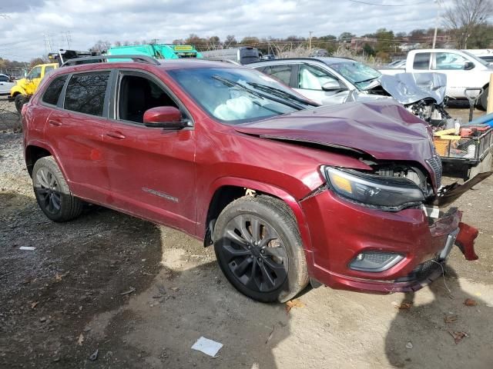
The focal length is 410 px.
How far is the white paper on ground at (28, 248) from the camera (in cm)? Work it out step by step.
Opposite edges: (19, 247), (35, 248)
Actual size ≈ 17.8 cm
Size in pixels = √((35 - 19)² + (248 - 247)²) = 16 px
Depth = focal length · actual size / size in pixels = 410 · 17.8 / 16 = 456.1 cm
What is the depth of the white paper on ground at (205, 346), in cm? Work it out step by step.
Opposite edges: (195, 342), (219, 351)
Actual size ≈ 17.1 cm
Size in pixels = √((219 - 195)² + (351 - 342)²) = 26 px
Depth = focal length · actual size / size in pixels = 410 · 17.1 / 26 = 269.7 cm
